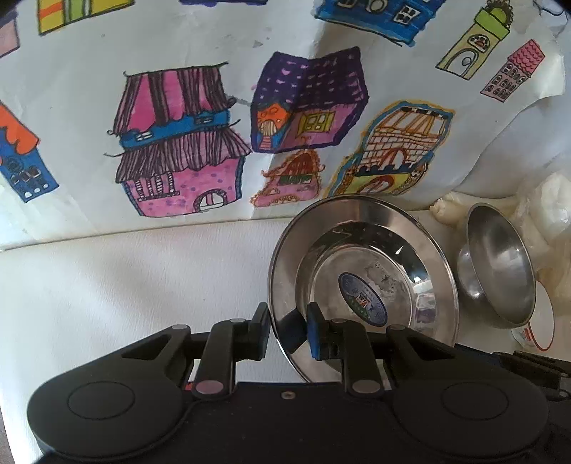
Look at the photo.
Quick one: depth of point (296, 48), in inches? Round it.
It's about 3 in away.
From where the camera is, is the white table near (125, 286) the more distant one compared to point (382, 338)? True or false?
true
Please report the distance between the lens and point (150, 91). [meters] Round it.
About 0.09 m from the camera.
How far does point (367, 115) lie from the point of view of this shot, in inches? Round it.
Estimated at 5 in.
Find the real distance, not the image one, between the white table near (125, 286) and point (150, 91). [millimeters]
Roughly 125 mm in a straight line.
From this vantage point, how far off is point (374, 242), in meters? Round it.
It's 0.20 m away.
